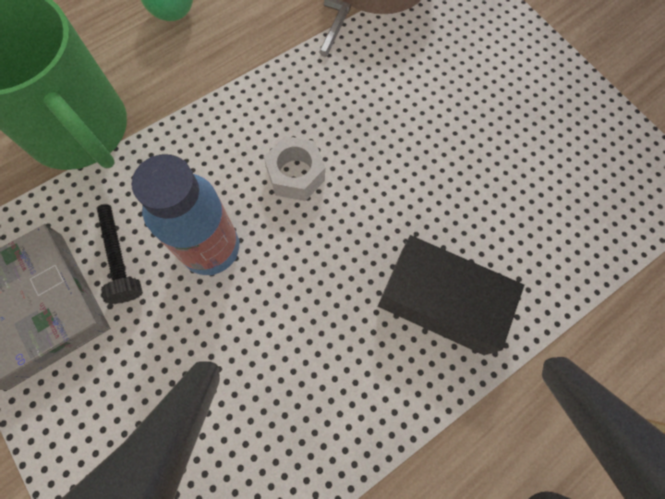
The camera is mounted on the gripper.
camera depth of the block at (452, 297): 11.1 inches
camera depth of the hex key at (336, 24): 14.9 inches
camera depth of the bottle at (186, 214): 9.3 inches
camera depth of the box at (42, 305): 11.2 inches
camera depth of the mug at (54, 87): 10.7 inches
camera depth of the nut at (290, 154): 13.2 inches
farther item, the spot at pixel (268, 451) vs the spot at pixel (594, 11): The spot at pixel (594, 11)
